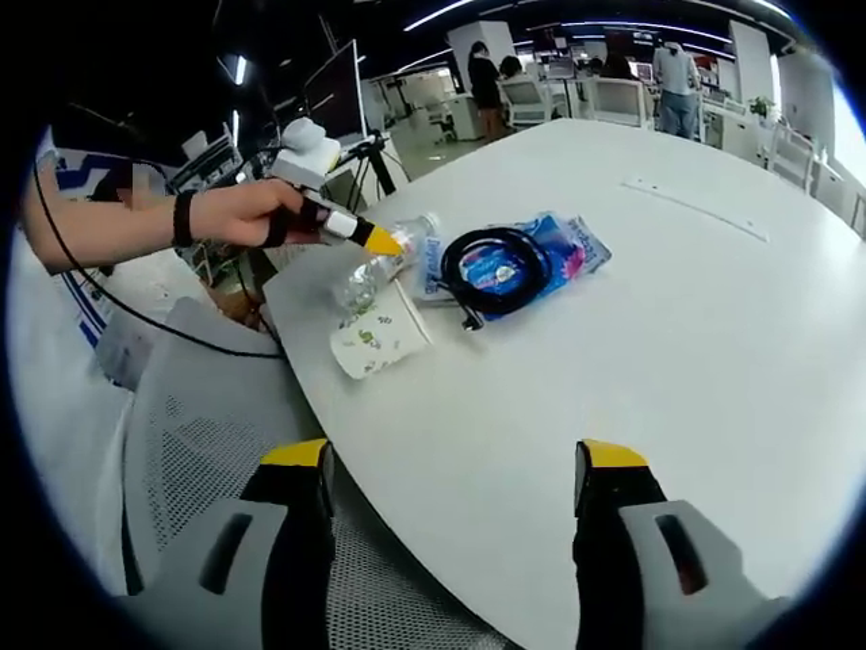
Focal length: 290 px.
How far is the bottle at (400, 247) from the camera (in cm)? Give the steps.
True span ≈ 17.2 cm
Edges: (344, 307), (431, 214)
Span in pixels = √((431 - 344)² + (307 - 214)²) = 127 px
Distance from the camera = focal length · true span / span in pixels = 290 · 17.2 / 127 = 39.3 cm
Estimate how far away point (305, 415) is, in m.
0.28
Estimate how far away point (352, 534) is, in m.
0.16
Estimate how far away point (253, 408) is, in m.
0.23
